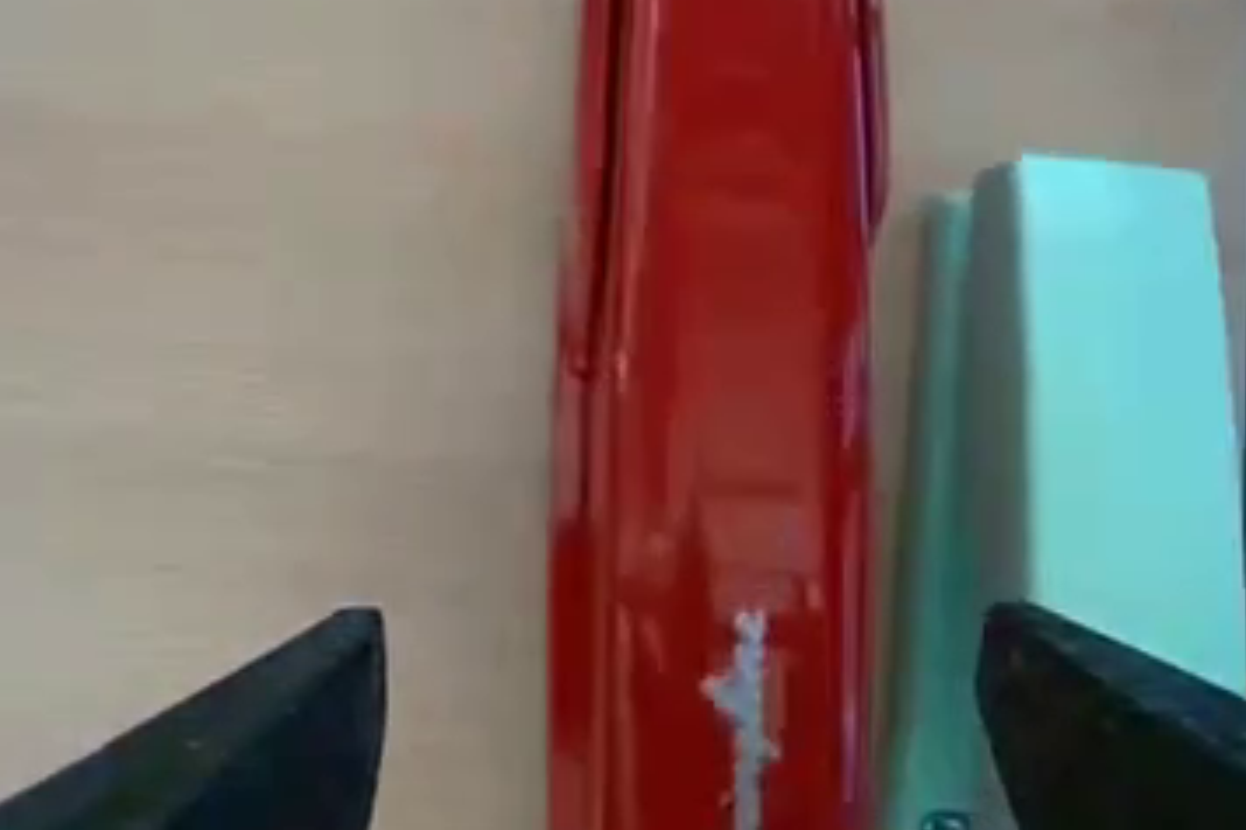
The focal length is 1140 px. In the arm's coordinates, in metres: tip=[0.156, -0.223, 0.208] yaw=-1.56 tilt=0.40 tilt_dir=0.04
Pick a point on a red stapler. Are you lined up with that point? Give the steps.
Red stapler: pixel (708, 555)
Going straight down, the gripper lands at: (691, 624)
Gap right in the image ≈ 0.002 m
Gap up in the image ≈ 0.009 m
Image right, in the arm's axes = (cos(yaw), sin(yaw)) = (cos(-1.56), sin(-1.56)) = (0.011, -1.000)
Image up, in the arm's axes = (-sin(yaw), cos(yaw)) = (1.000, 0.011)
Move = gap right * image right + gap up * image up = 0.002 * (0.011, -1.000) + 0.009 * (1.000, 0.011) = (0.009, -0.002) m
Goal = tip + move = (0.156, -0.223) + (0.009, -0.002) = (0.165, -0.225) m
Distance to move = sqrt(0.009^2 + (-0.002)^2) = 0.009 m
Lined up (within 0.02 m)? 0.009 < 0.02, so yes
